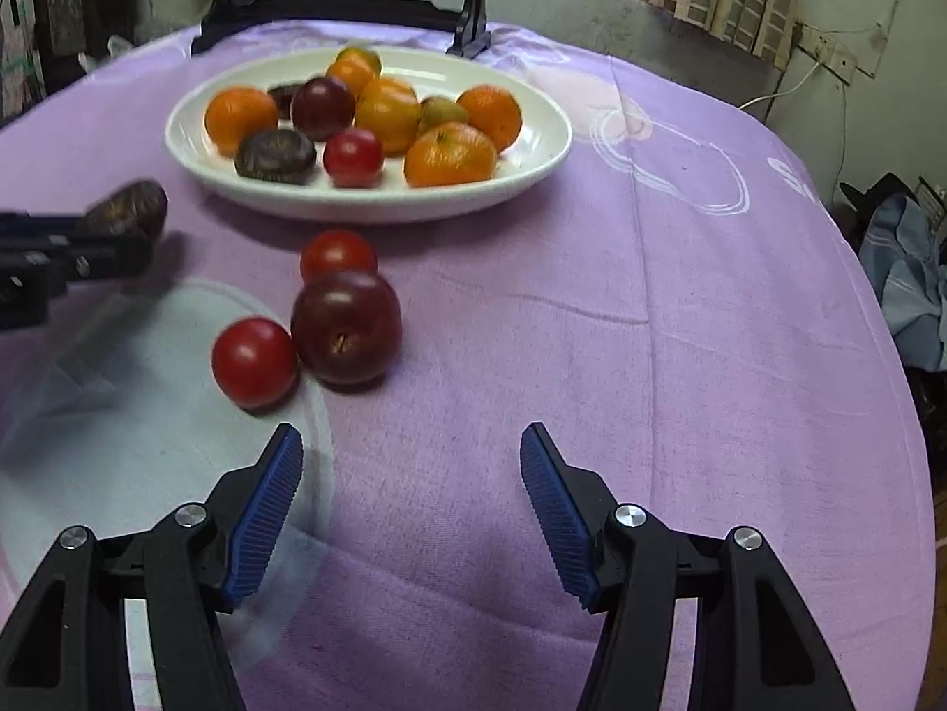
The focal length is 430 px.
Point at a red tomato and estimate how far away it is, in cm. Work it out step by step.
Location: (253, 351)
Endpoints: (243, 319), (265, 407)
Span in pixels = √((265 − 243)² + (407 − 319)²) = 91 px
Physical span ≈ 3.0 cm
Depth = focal length × physical span ÷ span in pixels = 430 × 3.0 ÷ 91 = 14.2 cm
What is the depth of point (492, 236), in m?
0.209
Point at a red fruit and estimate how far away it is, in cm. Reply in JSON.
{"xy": [354, 153], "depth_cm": 19.6}
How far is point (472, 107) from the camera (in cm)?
22.5
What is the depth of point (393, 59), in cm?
32.1
